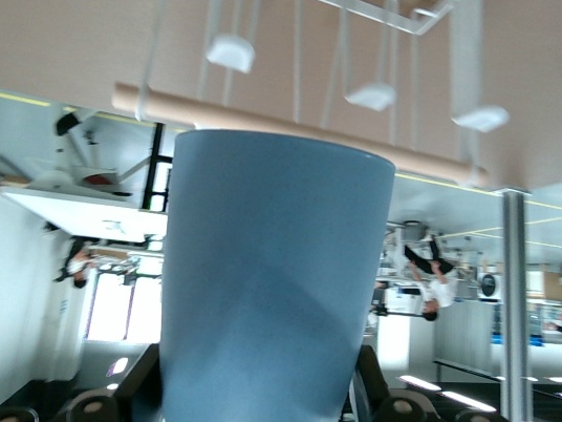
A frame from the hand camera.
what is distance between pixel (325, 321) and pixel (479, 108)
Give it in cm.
About 17.0 centimetres apart.
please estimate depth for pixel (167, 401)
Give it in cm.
I'd say 13.1 centimetres.
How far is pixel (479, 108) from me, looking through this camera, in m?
0.226 metres, roughly.
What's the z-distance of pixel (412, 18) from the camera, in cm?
Looks like 36.4 centimetres.
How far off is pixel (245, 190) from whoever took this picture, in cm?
Roughly 11.3 centimetres from the viewpoint.
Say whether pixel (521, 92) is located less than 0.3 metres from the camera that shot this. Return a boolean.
false
